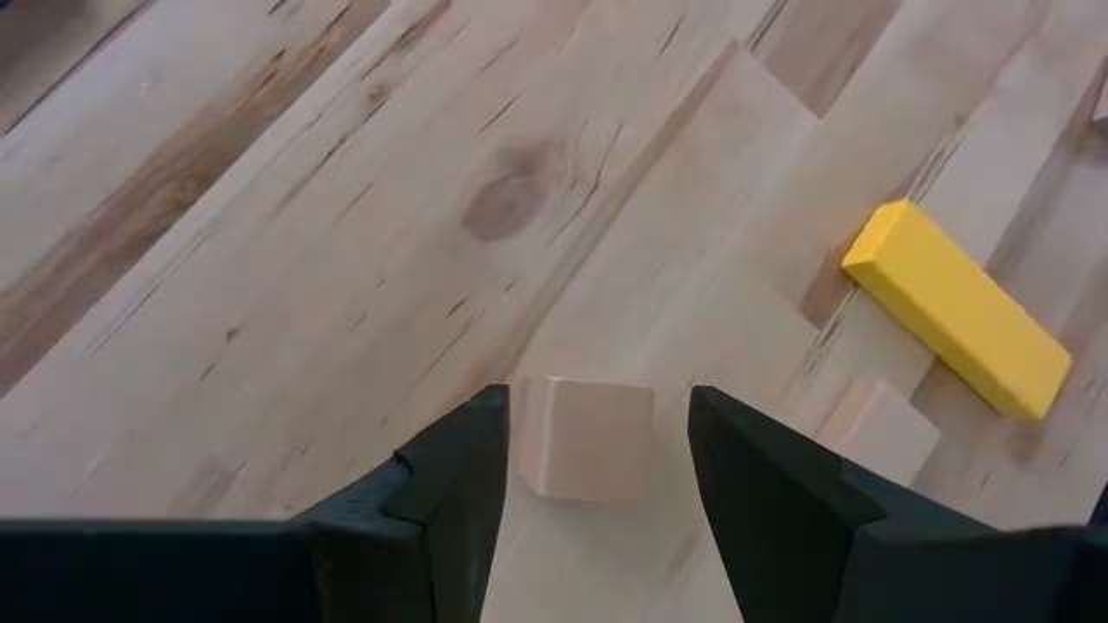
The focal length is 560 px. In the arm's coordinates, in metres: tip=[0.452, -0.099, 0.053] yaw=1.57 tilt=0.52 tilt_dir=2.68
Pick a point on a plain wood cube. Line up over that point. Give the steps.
Plain wood cube: pixel (587, 438)
Spot straight below the gripper: (562, 407)
Offset right in the picture ~ 0.007 m
Offset up in the picture ~ -0.008 m
Picture right, in the arm's axes = (cos(yaw), sin(yaw)) = (cos(1.57), sin(1.57)) = (0.001, 1.000)
Picture up, in the arm's axes = (-sin(yaw), cos(yaw)) = (-1.000, 0.001)
Move = offset right * picture right + offset up * picture up = 0.007 * (0.001, 1.000) + (-0.008) * (-1.000, 0.001) = (0.008, 0.007) m
Target = tip + move = (0.452, -0.099) + (0.008, 0.007) = (0.460, -0.092) m
Distance to move = sqrt(0.008**2 + 0.007**2) = 0.011 m
Lined up to begin with (within 0.02 m)? 0.011 < 0.02, so yes
